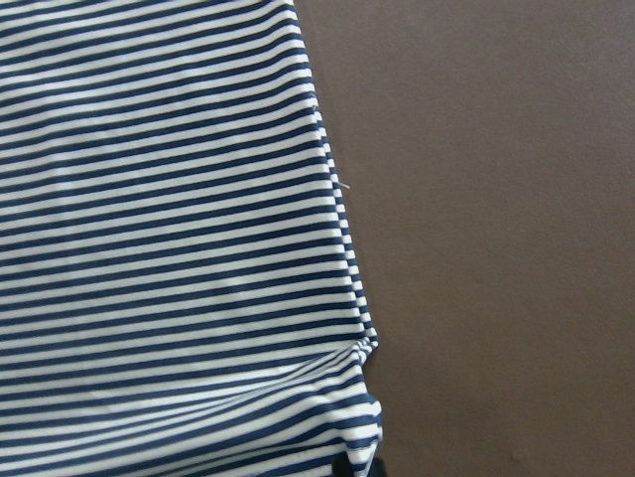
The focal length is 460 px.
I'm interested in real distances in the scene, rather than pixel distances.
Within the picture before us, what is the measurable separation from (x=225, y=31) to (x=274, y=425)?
0.164 metres

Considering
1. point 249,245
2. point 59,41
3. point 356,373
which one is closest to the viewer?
point 356,373

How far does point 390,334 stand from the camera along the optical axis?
182 millimetres

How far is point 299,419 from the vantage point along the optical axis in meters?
0.162

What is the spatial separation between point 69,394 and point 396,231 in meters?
0.153

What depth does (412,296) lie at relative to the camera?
0.182 meters

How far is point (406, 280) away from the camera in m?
0.182

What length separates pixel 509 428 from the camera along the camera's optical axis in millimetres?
175

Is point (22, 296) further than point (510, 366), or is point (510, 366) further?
point (22, 296)

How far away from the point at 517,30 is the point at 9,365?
254 millimetres

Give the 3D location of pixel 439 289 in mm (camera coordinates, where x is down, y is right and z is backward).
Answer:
(21, 47, -181)

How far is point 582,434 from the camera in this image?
0.173m

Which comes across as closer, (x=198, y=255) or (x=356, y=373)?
(x=356, y=373)

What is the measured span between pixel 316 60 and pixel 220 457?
15.9 centimetres

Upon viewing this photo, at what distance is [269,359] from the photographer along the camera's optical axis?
7.26 inches

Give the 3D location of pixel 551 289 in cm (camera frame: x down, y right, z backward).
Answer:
(2.0, 9.0, -17.7)

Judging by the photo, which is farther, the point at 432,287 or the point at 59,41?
the point at 59,41

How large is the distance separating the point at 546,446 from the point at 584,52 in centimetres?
15.4

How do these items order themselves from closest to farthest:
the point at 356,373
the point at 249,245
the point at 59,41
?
the point at 356,373, the point at 249,245, the point at 59,41

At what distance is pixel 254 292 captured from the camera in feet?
0.617

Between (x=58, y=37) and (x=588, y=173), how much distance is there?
0.238 metres

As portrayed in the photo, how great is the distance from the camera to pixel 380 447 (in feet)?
0.586

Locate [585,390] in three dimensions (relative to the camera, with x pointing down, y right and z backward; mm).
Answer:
(58, 101, -174)
